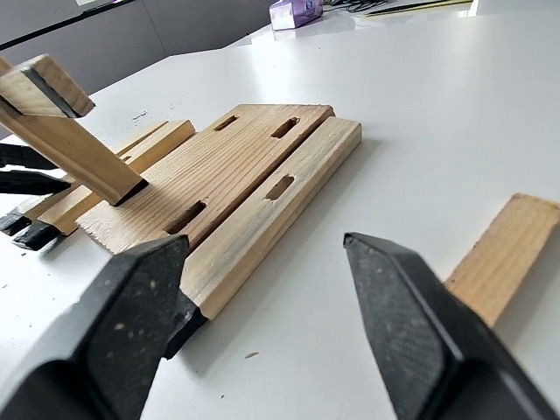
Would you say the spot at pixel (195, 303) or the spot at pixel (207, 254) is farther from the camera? spot at pixel (207, 254)
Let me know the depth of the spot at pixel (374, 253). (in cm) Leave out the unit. 7.8
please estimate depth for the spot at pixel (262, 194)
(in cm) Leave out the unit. 18.6
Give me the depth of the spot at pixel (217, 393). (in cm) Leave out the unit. 12.2
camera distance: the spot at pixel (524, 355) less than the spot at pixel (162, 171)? Yes
